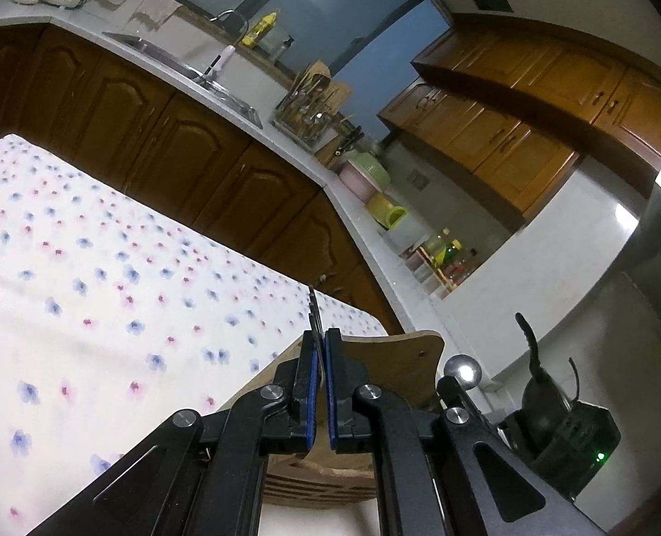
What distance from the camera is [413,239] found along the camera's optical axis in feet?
3.712

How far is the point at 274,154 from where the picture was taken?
1.006 meters

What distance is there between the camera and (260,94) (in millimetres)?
1252

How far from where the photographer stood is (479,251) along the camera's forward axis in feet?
3.729

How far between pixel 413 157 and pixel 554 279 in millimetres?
1242

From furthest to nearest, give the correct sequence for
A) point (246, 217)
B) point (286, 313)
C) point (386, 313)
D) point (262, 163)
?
point (246, 217), point (262, 163), point (386, 313), point (286, 313)

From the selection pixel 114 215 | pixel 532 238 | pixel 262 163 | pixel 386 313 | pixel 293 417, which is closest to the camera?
pixel 293 417

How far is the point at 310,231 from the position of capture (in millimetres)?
1096

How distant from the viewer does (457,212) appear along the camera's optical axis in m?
1.297

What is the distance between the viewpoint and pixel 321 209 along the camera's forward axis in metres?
1.107

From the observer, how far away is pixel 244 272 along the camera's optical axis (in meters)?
0.389

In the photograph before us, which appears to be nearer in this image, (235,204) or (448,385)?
(448,385)

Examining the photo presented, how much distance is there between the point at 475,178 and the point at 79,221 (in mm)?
1200

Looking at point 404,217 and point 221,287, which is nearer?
point 221,287

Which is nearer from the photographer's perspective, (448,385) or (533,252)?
(448,385)

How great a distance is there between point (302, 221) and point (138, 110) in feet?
2.648

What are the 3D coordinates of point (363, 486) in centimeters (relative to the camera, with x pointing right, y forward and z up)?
(2.3, 14.2, -14.1)

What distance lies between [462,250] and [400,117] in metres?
0.845

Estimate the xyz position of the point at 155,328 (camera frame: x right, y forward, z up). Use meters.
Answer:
(-0.159, 0.219, -0.056)

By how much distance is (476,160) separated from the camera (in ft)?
3.222

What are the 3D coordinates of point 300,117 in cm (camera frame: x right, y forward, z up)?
(-14.0, 124.7, 74.2)

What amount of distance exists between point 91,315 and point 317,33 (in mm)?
1788

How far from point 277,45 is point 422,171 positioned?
110.8 centimetres
